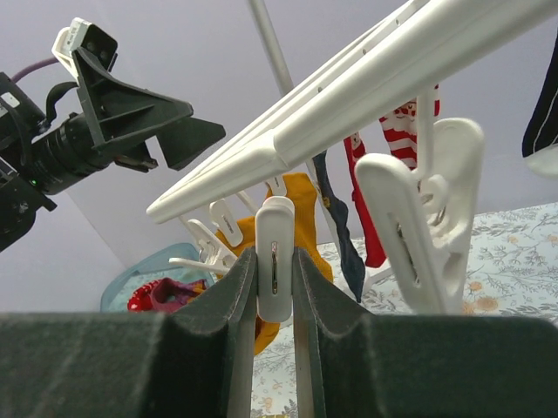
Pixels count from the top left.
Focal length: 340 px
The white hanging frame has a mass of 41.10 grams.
Question: Could you estimate how far the spot at pixel (x=64, y=231) is from the camera? Use millimeters. A rough figure will do. Just the number.
Answer: 907

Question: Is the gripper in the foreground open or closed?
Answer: The gripper is closed around a white object.

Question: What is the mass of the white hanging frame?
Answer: 41.10 grams

Question: Estimate the camera's range to the spot at pixel (x=0, y=119). Use millimeters. A rough figure will do. Just the number.
Answer: 319

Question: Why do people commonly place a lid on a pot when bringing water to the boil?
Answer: A lid traps heat, so the water boils more quickly.

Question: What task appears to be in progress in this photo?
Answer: Handling clips on a laundry hanger

Question: For this image, determine the depth of the white plastic clip at pixel (x=274, y=225). Use millimeters. A rough figure will do. Just the number.
Answer: 128

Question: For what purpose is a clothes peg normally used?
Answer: It is normally used to hold laundry in place while it dries.

